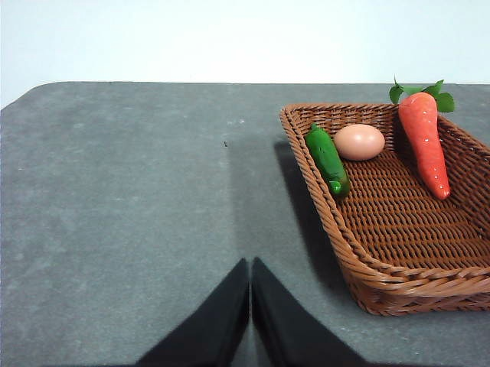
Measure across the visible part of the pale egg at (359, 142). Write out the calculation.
Physical span: about 4.7 cm
Endpoints: (359, 124), (359, 160)
Apparent span = 160 - 124 = 36 px
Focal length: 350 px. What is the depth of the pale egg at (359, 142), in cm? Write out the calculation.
Distance from the camera = focal length * physical span / apparent span = 350 * 4.7 / 36 = 45.7 cm
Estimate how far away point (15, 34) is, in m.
0.669
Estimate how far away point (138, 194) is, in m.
0.388
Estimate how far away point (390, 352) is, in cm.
23.7
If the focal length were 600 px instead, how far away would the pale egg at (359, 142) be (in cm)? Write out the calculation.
Distance from the camera = focal length * physical span / apparent span = 600 * 4.7 / 36 = 78.3 cm
